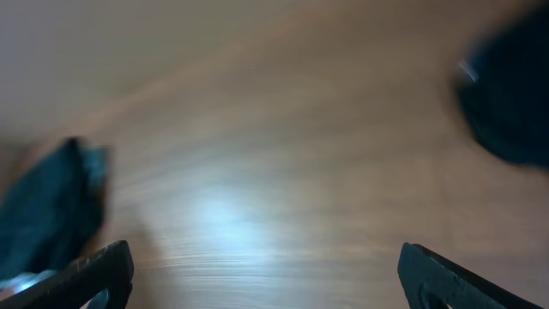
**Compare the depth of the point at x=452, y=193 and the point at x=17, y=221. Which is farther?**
the point at x=17, y=221

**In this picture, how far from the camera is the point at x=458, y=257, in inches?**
about 10.2 inches

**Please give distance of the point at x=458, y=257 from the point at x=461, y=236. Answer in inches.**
about 0.8 inches

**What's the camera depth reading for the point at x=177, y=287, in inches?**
about 15.9 inches

